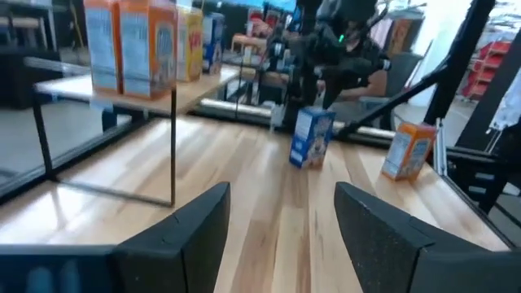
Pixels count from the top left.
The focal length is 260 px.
The nearer to the camera, of the orange box seen at 411,146 and the yellow box seen at 190,15, is the yellow box.
The actual length of the blue box seen at 315,118 is close to 0.130 metres.
The physical length of the orange box seen at 411,146 comes to roughly 0.121 metres.
The estimated width of the orange box seen at 411,146 is 0.079 metres.
